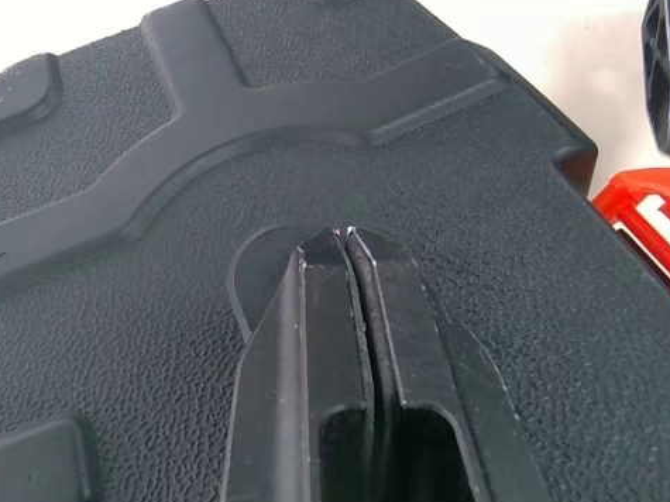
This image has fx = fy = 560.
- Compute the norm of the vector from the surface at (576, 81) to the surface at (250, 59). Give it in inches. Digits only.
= 4.6
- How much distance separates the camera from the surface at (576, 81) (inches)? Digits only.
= 7.7
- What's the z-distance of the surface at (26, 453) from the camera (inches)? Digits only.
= 3.7
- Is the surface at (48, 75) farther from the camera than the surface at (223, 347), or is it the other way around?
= surface at (48, 75)
